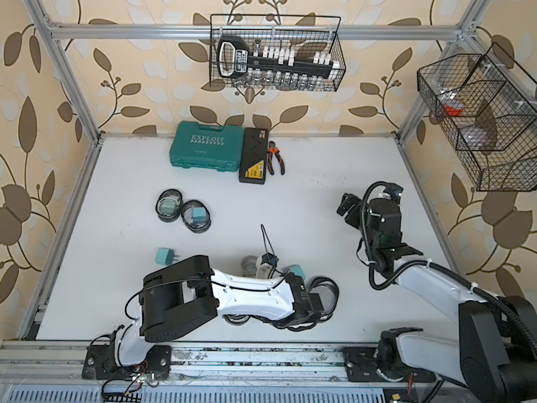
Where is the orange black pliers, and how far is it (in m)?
(273, 152), 1.169 m
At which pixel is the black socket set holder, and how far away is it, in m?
(235, 57), 0.856 m
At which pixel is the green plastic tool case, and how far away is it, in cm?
(194, 145), 114.2 cm
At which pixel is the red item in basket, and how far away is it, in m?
(454, 108), 0.821 m
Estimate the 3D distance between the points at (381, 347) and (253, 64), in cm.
72.9
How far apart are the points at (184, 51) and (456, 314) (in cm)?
91.5
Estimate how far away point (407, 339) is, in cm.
62.6
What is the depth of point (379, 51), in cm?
99.0
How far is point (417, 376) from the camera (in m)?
0.73
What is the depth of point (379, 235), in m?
0.68
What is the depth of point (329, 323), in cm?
81.0
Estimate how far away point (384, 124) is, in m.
1.23
